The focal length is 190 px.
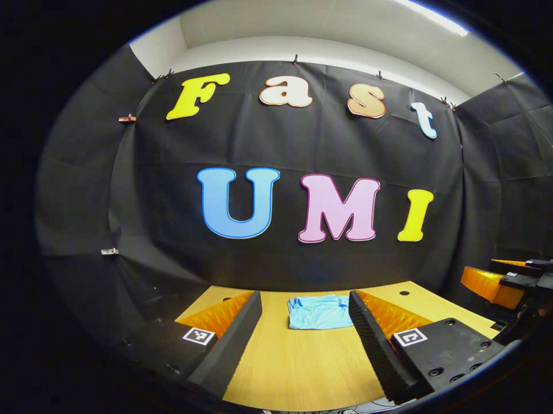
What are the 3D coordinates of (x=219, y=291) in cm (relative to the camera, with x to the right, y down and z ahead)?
(-29.6, 45.5, 79.5)

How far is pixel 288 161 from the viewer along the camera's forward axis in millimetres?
737

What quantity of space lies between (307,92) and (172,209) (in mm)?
870

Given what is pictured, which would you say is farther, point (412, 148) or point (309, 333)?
point (412, 148)

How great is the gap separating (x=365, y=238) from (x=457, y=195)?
67.3 centimetres

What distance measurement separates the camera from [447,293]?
622 mm

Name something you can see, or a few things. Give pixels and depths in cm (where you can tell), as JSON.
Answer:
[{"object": "light-blue cotton shirt", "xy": [320, 311], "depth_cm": 61.9}, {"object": "pale wooden table", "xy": [296, 368]}]

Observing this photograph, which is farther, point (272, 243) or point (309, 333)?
point (272, 243)

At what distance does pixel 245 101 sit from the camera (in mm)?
724

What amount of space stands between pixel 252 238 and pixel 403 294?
77.6cm

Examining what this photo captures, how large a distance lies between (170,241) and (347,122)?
1021 mm

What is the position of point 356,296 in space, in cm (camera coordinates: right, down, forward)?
(6.0, 8.2, 12.2)

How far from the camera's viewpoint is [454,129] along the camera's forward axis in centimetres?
65.6

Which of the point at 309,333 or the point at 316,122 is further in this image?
the point at 316,122

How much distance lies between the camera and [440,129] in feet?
2.24

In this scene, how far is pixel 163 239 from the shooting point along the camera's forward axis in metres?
0.73

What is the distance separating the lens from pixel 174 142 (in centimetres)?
71.5

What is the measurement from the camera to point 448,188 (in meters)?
0.69
